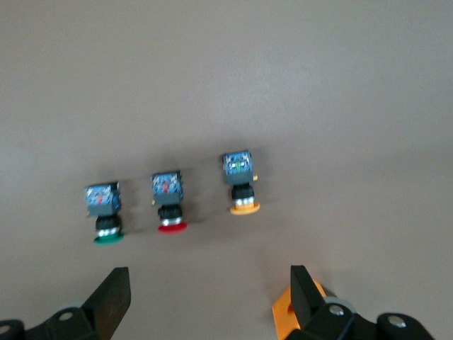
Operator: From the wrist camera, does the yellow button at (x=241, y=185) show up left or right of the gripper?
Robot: Right.
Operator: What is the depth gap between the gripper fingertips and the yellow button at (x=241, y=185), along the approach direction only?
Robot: Approximately 19.5 cm.
